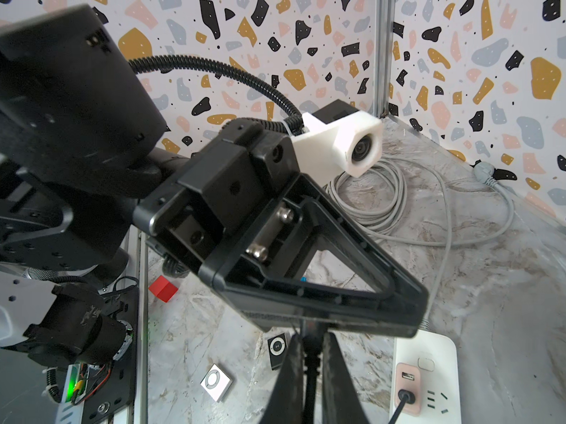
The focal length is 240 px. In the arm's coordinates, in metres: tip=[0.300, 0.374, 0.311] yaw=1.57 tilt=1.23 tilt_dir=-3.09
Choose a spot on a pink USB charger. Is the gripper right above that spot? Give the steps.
Pink USB charger: pixel (408, 386)
Going straight down, the gripper lands at: (314, 346)
Offset right in the picture ≈ 0.070 m
Offset up in the picture ≈ 0.021 m (measured in the arm's xy plane; from this camera angle, the point appears below the landing spot)
Picture right, in the arm's axes = (cos(yaw), sin(yaw)) = (cos(1.57), sin(1.57)) = (0.001, 1.000)
Picture up, in the arm's axes = (-sin(yaw), cos(yaw)) = (-1.000, 0.001)
Move = offset right × picture right + offset up × picture up = 0.070 × (0.001, 1.000) + 0.021 × (-1.000, 0.001) = (-0.021, 0.070) m
New position = tip + move = (0.300, 0.374) + (-0.021, 0.070) = (0.279, 0.444) m
Distance to move = √((-0.021)² + 0.070²) = 0.073 m
Lined up (within 0.02 m)? 0.073 ≥ 0.02, so no
